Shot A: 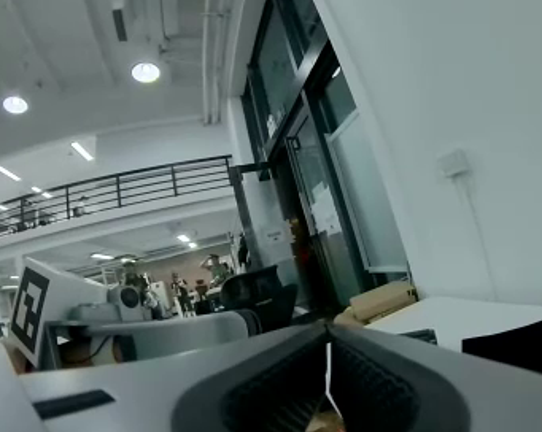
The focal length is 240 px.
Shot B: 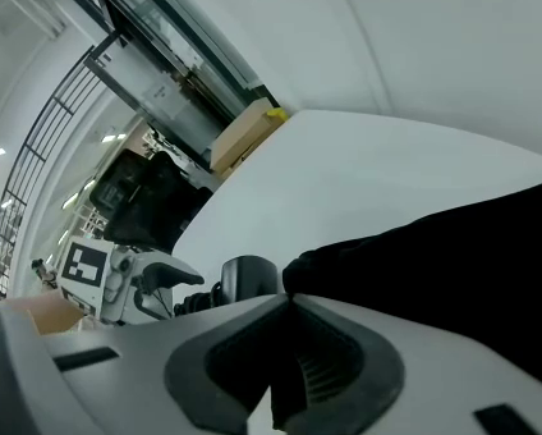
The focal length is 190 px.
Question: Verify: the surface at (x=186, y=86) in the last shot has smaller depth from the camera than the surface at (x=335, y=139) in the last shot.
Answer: No

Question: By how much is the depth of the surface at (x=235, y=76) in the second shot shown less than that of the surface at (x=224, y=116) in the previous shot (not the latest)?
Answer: 14.2 ft

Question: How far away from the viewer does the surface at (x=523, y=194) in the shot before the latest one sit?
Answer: ~1.5 ft

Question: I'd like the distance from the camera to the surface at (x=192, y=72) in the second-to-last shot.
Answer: ~15.8 ft

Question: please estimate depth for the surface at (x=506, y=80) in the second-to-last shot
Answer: ~1.4 ft

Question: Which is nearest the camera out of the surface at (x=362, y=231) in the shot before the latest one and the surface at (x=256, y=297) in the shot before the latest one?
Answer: The surface at (x=256, y=297) in the shot before the latest one

